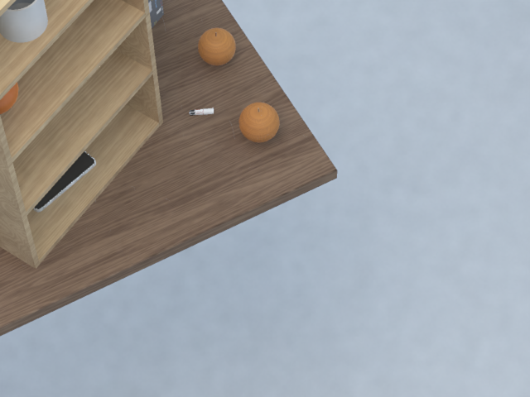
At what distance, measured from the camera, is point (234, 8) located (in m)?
4.42

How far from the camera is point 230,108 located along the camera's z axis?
311.9 cm

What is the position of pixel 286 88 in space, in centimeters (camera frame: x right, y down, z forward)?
(5.5, -27.6, 428.2)

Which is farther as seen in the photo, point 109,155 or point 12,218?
point 109,155

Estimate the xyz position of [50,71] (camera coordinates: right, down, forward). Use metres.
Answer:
(-0.347, -0.206, 2.759)

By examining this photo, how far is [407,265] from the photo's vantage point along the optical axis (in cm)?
400.1

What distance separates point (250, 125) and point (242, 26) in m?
1.40

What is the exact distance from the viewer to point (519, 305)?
3.94m

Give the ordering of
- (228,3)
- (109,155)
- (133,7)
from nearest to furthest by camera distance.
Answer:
(133,7), (109,155), (228,3)

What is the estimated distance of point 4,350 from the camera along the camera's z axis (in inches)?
153.70

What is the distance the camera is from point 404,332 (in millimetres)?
3907

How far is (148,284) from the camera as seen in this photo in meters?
3.99

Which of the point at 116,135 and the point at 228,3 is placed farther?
the point at 228,3

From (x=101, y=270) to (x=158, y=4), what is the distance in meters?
0.56

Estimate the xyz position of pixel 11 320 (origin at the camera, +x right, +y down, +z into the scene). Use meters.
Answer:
(-0.432, 0.208, 2.894)

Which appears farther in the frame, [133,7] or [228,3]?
[228,3]

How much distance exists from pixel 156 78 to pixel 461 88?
4.784 ft

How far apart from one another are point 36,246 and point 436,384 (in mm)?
1226

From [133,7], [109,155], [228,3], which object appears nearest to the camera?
[133,7]

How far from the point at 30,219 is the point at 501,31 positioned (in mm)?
1775

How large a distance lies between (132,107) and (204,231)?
293 millimetres

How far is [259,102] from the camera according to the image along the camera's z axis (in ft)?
10.04

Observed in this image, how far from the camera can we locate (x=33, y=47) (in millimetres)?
2584
